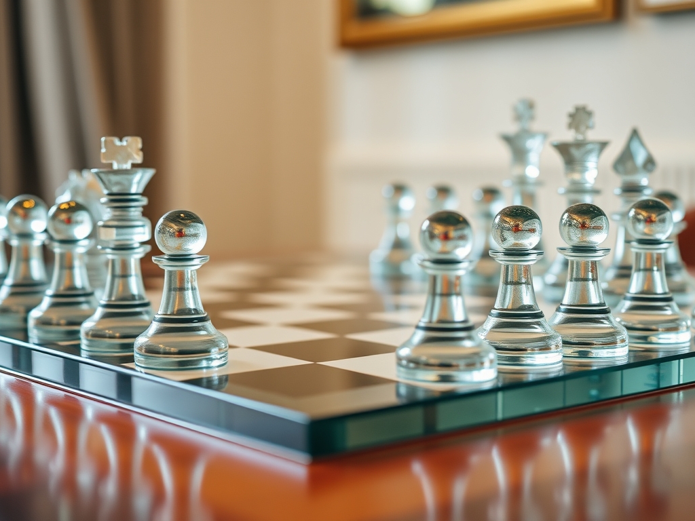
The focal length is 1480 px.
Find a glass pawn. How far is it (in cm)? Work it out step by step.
Pixel: (446, 311)
Endpoints: (444, 211), (446, 380)
Size in the image = √((446 - 444)² + (380 - 211)²) = 169 px
Real size ≈ 5.0 cm
Depth = focal length × real size / size in the image = 1480 × 5.0 / 169 = 43.8 cm
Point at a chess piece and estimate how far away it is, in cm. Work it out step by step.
Pixel: (119, 254)
Endpoints: (114, 359), (127, 138)
Size in the image = √((127 - 114)² + (359 - 138)²) = 221 px
Real size ≈ 7.6 cm
Depth = focal length × real size / size in the image = 1480 × 7.6 / 221 = 50.9 cm
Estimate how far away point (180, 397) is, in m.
0.420
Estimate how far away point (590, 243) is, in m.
0.481
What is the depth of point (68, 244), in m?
0.538
